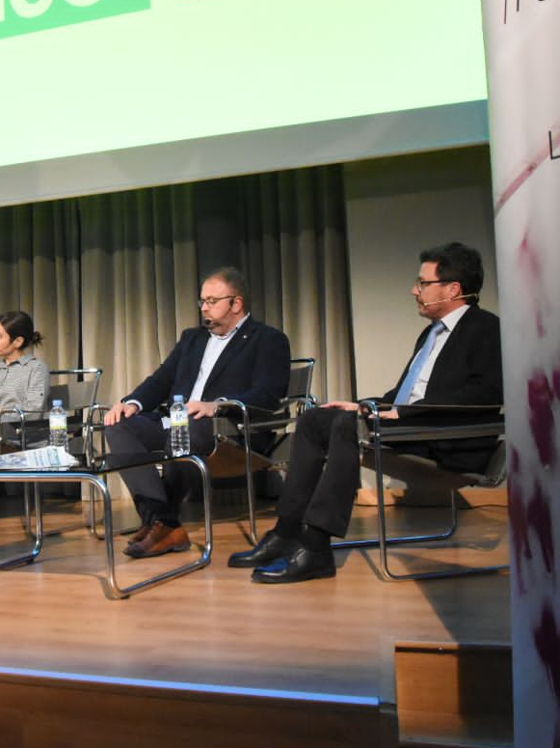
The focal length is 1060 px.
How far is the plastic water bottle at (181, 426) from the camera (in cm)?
334.4
